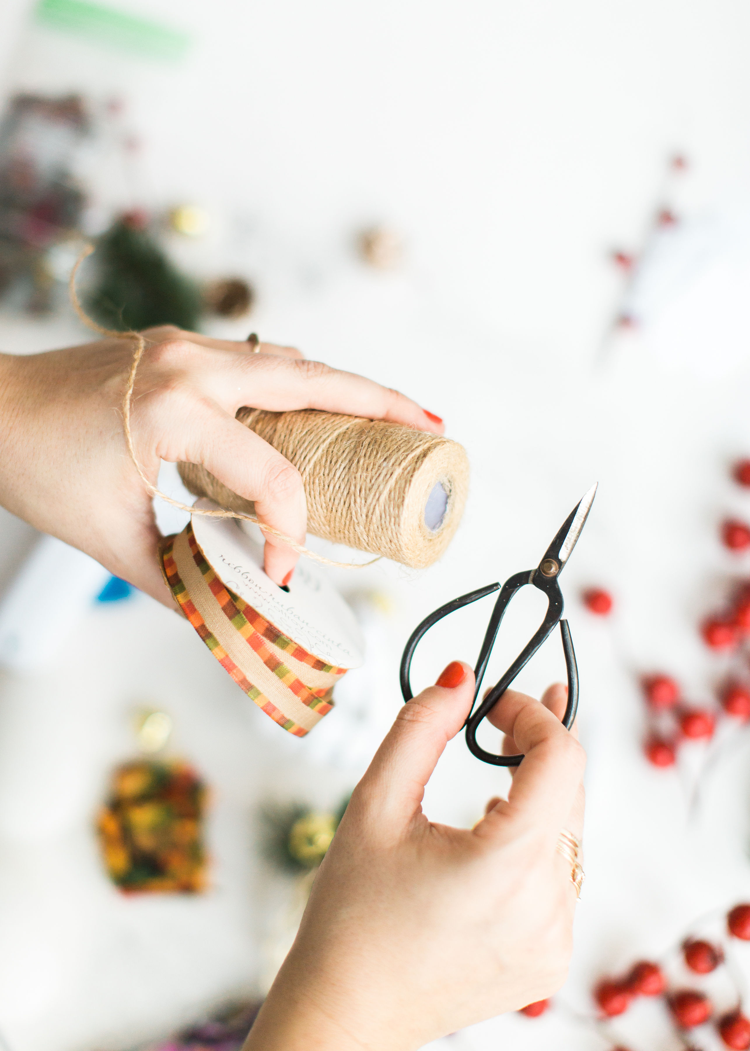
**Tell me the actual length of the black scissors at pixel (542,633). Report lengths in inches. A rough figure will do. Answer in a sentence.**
Measured along its longest side, the black scissors at pixel (542,633) is about 4 in.

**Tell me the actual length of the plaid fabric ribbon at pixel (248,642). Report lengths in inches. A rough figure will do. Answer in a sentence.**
Measured along its longest side, the plaid fabric ribbon at pixel (248,642) is about 3 in.

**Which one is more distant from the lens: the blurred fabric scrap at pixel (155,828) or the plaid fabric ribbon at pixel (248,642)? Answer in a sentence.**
From the camera's viewpoint, the farther of the blurred fabric scrap at pixel (155,828) and the plaid fabric ribbon at pixel (248,642) is the blurred fabric scrap.

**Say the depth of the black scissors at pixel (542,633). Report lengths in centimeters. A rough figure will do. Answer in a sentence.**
From the lens, the black scissors at pixel (542,633) is about 26 cm away.

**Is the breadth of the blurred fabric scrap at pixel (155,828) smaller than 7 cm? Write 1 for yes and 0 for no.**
1

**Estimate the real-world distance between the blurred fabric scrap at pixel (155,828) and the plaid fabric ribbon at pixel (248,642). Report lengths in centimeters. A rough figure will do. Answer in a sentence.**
The real-world distance between the blurred fabric scrap at pixel (155,828) and the plaid fabric ribbon at pixel (248,642) is approximately 16 cm.

